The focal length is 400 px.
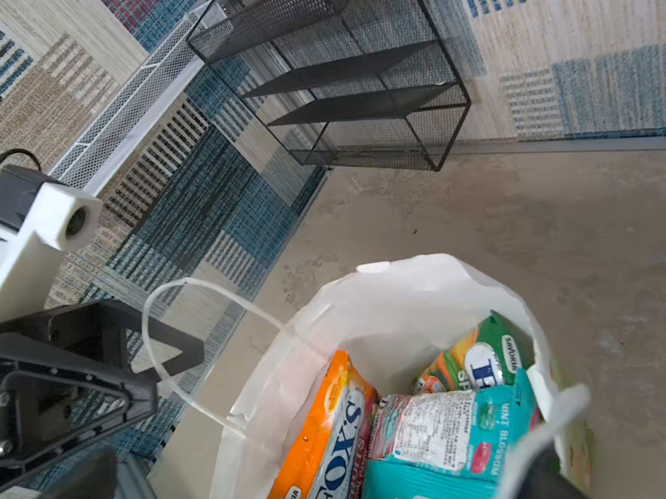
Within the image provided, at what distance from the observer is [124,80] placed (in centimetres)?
66.7

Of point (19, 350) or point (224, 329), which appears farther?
point (224, 329)

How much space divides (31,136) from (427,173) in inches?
25.39

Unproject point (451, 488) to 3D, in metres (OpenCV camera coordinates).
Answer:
(0.070, 0.133, 0.242)

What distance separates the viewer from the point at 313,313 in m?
0.294

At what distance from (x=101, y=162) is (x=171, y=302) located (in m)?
0.283

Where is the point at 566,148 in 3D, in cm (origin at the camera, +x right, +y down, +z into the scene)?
(33.1, -13.5, 59.0)

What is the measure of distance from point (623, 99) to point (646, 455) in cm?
39.0

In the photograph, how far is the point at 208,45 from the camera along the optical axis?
1.960 ft

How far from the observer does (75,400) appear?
209mm

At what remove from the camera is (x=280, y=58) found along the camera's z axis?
778mm

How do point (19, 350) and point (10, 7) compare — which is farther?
point (10, 7)

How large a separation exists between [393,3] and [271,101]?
0.365m

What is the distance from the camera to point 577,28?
19.12 inches

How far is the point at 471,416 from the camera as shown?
25.4cm

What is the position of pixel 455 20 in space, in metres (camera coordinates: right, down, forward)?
(0.165, -0.291, 0.555)

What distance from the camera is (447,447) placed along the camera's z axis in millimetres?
254

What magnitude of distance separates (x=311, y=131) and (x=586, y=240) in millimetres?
556

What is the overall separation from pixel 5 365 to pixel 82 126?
0.569 metres

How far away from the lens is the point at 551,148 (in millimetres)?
604

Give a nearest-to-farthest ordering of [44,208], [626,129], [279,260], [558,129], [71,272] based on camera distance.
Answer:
[44,208], [626,129], [558,129], [71,272], [279,260]

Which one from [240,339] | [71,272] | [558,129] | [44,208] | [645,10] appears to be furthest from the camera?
[240,339]

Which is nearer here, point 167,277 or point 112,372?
point 112,372
